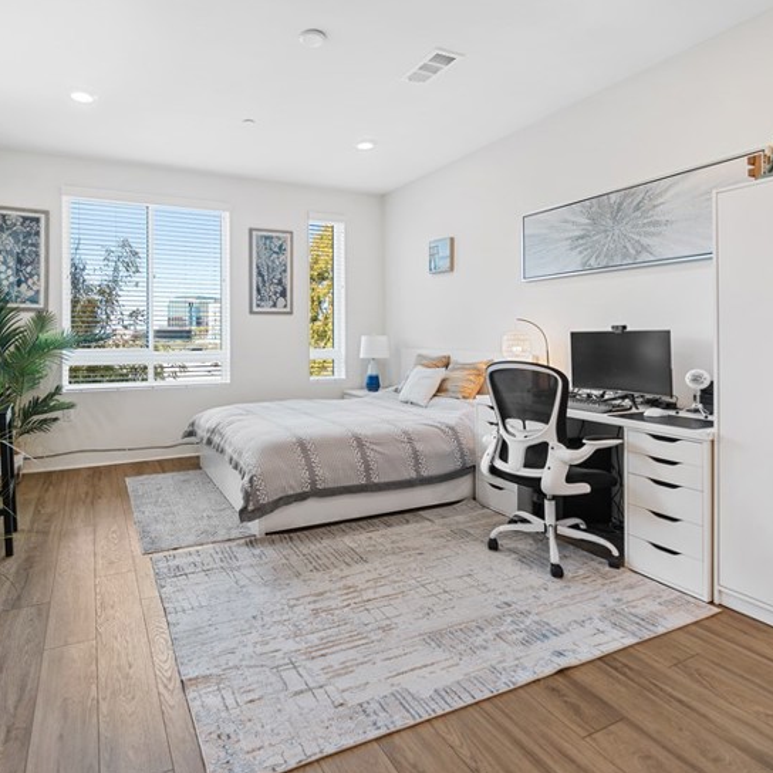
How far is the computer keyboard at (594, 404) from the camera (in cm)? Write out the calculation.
Endpoints: (568, 403), (627, 409)
Physical size ≈ 33.3 cm
Size in the image = √((627 − 568)² + (409 − 403)²) = 59 px
Focal length ≈ 520 px
Distance = focal length × physical size / size in the image = 520 × 33.3 / 59 = 293.5 cm
